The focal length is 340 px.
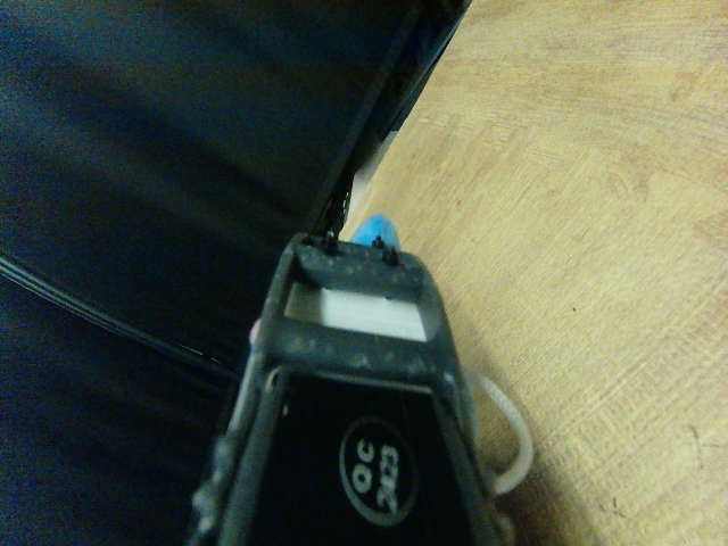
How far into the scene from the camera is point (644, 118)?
0.188 metres

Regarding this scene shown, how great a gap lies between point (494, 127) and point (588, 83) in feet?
0.268

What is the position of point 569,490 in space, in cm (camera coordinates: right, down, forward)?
(10.6, 11.1, 14.9)

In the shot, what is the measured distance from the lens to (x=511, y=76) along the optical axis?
318 millimetres

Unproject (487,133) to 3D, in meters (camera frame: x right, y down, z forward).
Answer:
(0.141, -0.107, 0.314)

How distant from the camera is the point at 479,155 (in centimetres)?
31.1

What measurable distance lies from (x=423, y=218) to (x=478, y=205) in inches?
2.91

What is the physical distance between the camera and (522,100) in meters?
0.290

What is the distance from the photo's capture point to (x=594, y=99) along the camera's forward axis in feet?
0.734

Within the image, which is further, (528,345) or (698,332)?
(528,345)

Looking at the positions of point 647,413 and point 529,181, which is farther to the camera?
point 529,181

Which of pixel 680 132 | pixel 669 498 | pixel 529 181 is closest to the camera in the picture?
pixel 669 498

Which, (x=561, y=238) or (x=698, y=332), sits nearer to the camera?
(x=698, y=332)

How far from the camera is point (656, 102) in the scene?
0.607 ft

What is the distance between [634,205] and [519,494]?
16.1 cm

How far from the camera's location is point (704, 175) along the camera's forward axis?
0.495ft

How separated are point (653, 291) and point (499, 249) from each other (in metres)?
0.097

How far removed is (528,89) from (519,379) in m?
0.242

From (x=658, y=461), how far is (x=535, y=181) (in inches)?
6.89

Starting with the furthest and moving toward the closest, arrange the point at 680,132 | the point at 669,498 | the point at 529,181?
the point at 529,181 > the point at 680,132 > the point at 669,498

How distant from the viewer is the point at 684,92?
0.173m

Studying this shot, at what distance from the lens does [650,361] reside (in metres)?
0.142

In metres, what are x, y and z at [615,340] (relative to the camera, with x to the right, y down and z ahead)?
(0.133, 0.045, 0.157)
